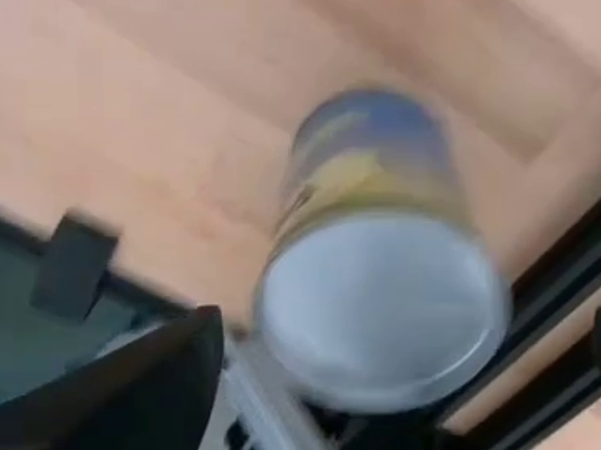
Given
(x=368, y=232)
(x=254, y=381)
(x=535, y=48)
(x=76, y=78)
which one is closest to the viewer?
(x=368, y=232)

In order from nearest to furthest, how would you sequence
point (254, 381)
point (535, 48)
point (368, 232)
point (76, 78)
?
1. point (368, 232)
2. point (535, 48)
3. point (76, 78)
4. point (254, 381)

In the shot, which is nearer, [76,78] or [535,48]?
[535,48]

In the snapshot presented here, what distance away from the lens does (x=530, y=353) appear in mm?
247

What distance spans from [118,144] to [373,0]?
11.5 centimetres

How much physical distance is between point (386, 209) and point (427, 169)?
1.23 inches

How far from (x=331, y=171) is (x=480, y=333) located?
5.8 cm

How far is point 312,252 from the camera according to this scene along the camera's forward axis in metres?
0.124

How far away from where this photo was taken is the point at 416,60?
7.69 inches

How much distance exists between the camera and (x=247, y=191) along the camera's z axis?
231 mm

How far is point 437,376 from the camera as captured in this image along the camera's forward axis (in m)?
0.137

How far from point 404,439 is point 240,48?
20.5cm

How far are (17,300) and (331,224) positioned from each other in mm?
204

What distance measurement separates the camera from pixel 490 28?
187mm

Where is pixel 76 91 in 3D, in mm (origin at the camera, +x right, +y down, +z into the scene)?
(-84, -51, 215)

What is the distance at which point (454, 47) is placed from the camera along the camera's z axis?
0.628 feet

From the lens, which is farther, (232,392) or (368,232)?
(232,392)

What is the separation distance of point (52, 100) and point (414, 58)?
139 millimetres

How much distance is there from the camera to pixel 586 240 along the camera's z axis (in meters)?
0.213

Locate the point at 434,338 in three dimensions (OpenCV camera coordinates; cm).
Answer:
(3.4, 2.9, 13.2)

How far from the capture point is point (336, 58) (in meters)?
0.198

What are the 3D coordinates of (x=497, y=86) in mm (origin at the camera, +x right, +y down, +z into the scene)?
(75, -53, 197)

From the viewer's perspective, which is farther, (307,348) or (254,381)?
(254,381)
